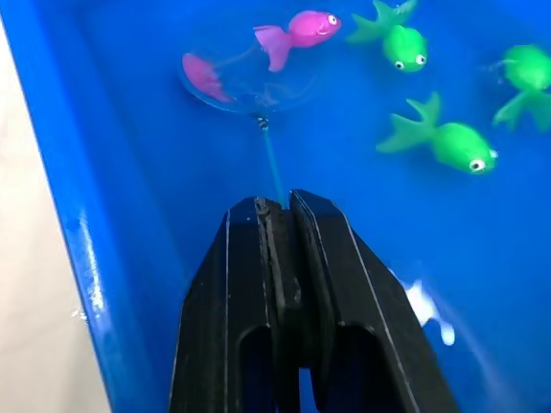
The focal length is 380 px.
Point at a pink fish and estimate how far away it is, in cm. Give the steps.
Position in the image: (311, 27)
Opposite edges: (264, 50), (339, 20)
Apparent size = sqrt((339 - 264)^2 + (50 - 20)^2) = 81 px
Physical size ≈ 3.5 cm
Depth = focal length * physical size / apparent size = 380 * 3.5 / 81 = 16.4 cm
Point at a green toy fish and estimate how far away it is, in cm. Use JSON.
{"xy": [533, 72], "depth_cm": 14.5}
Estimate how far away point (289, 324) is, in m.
0.06
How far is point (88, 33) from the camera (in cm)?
17.7
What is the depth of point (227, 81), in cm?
16.3
